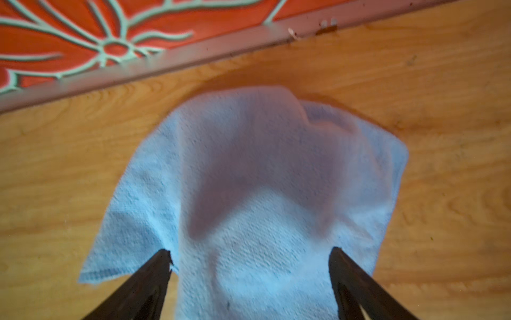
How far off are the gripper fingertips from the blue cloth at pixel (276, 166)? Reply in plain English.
The distance from the fingertips to the blue cloth is 0.054 meters.
